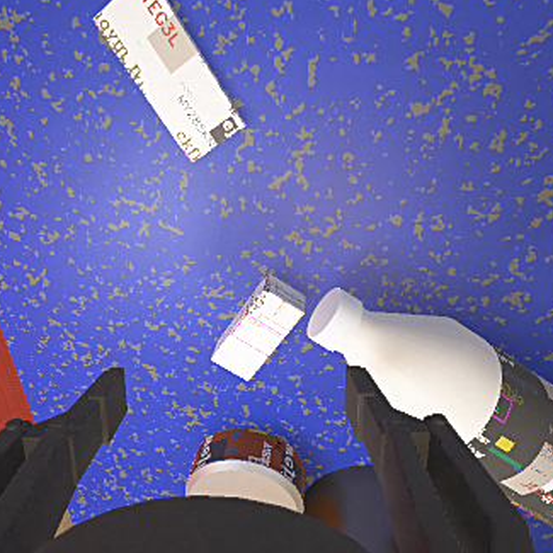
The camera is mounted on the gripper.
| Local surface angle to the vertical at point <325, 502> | 5° |
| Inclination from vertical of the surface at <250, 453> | 1° |
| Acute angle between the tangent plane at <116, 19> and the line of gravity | 90° |
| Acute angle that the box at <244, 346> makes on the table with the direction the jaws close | 58° |
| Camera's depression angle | 62° |
